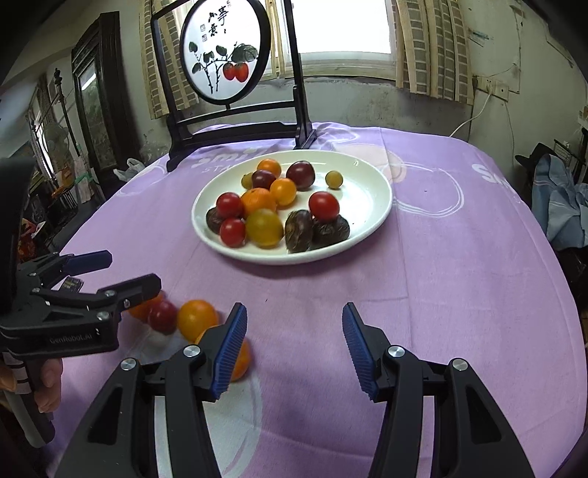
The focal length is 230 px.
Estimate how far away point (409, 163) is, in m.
0.34
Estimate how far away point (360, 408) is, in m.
0.13
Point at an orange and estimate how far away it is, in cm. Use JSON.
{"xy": [197, 316], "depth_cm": 16.1}
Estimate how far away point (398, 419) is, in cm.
4.5
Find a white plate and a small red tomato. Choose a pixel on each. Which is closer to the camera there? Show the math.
White plate: pixel (364, 196), depth ≈ 28.4 cm
Small red tomato: pixel (323, 204), depth ≈ 20.4 cm
Comparison: 20.4 < 28.4
Closer: small red tomato
